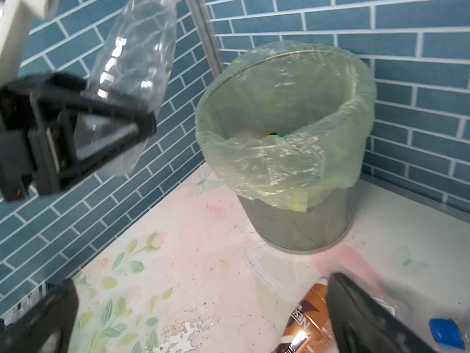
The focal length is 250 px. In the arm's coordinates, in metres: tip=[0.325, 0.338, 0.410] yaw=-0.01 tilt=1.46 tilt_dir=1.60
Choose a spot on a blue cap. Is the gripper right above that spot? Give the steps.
Blue cap: at (445, 330)
Going straight down, the gripper lands: below the image
Error right in the image ≈ 0.201 m
Error up in the image ≈ 0.088 m
Image right, in the arm's axes = (cos(yaw), sin(yaw)) = (cos(-0.01), sin(-0.01)) = (1.000, -0.010)
Image up, in the arm's axes = (-sin(yaw), cos(yaw)) = (0.010, 1.000)
Move = error right × image right + error up × image up = 0.201 × (1.000, -0.010) + 0.088 × (0.010, 1.000) = (0.202, 0.086) m
Target = tip + move = (0.325, 0.338) + (0.202, 0.086) = (0.527, 0.424) m
Distance to move = √(0.202² + 0.086²) = 0.220 m
Lined up (within 0.02 m)? 0.220 ≥ 0.02, so no
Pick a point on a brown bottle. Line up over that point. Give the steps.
Brown bottle: at (308, 340)
Going straight down, the gripper lands: below the image
Error right in the image ≈ 0.037 m
Error up in the image ≈ 0.100 m
Image right, in the arm's axes = (cos(yaw), sin(yaw)) = (cos(-0.01), sin(-0.01)) = (1.000, -0.010)
Image up, in the arm's axes = (-sin(yaw), cos(yaw)) = (0.010, 1.000)
Move = error right × image right + error up × image up = 0.037 × (1.000, -0.010) + 0.100 × (0.010, 1.000) = (0.038, 0.100) m
Target = tip + move = (0.325, 0.338) + (0.038, 0.100) = (0.363, 0.438) m
Distance to move = √(0.038² + 0.100²) = 0.107 m
Lined up before the move (within 0.02 m)? 0.107 ≥ 0.02, so no
